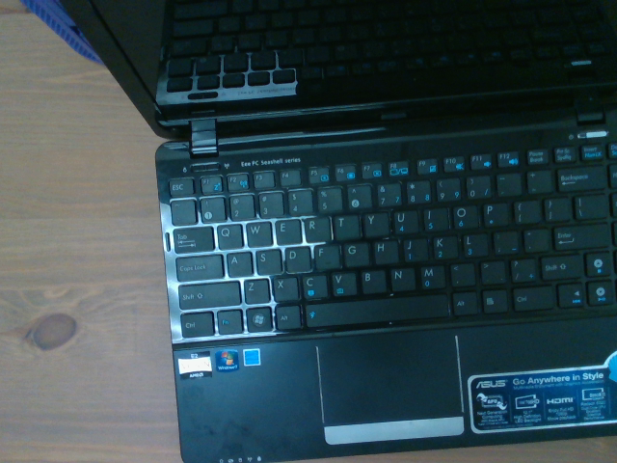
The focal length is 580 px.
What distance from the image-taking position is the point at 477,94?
32.8 centimetres

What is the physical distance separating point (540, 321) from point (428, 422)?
8.3cm

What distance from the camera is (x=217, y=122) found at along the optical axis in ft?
1.084

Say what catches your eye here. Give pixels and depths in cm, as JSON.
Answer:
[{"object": "glossy laptop lid", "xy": [365, 47], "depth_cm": 32.8}, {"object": "black keyboard", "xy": [386, 251], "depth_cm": 32.7}]

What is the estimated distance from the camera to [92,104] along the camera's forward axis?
377 mm

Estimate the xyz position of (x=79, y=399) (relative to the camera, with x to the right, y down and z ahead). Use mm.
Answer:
(-142, 104, 368)

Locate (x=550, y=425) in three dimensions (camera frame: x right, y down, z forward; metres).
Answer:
(0.133, 0.106, 0.323)

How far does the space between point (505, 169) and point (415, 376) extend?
12.6 centimetres

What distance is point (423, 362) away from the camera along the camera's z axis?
32.4 centimetres

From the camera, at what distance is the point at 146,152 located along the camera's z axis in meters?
0.376

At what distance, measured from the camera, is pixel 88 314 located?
1.215ft

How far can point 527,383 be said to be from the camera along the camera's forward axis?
32.3cm

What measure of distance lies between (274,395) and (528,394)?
0.459 feet

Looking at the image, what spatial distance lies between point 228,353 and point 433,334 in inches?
4.49

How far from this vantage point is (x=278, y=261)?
0.328 meters
